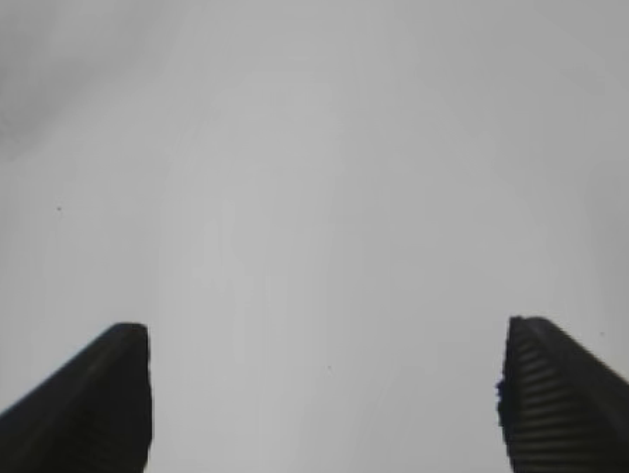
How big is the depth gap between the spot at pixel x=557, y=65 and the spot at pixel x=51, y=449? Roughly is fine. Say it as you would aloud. four hundred forty-five millimetres
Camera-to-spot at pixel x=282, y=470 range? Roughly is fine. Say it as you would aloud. three hundred forty-nine millimetres
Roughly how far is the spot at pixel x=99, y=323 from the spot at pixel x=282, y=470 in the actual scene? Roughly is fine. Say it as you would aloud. one hundred thirty-four millimetres
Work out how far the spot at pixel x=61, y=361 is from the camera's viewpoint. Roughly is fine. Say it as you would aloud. three hundred eighty-three millimetres
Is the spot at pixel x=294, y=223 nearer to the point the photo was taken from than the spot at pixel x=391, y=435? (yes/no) no
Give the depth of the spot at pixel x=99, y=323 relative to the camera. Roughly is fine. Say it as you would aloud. three hundred ninety-six millimetres
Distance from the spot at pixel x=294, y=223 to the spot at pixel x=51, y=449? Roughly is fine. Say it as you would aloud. three hundred fifty-seven millimetres
